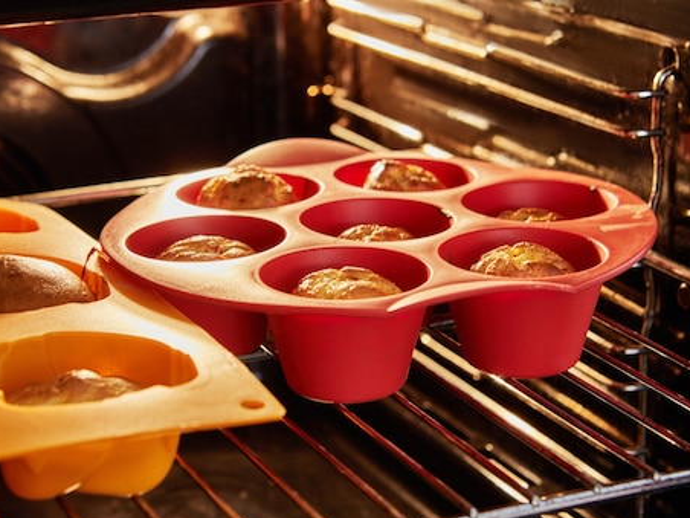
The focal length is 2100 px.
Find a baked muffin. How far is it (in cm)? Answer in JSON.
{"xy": [11, 286], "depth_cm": 85.3}
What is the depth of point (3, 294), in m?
0.85
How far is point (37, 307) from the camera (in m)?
0.85
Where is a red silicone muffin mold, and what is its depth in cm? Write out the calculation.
Pixel: (417, 263)
Edge pixels: (106, 249), (632, 263)
Size in the image = √((632 − 106)² + (263 − 249)²) = 526 px
Physical size ≈ 22.0 cm
Distance from the camera = focal length × physical size ÷ size in the image = 2100 × 22.0 ÷ 526 = 87.8 cm
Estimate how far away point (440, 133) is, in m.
1.13
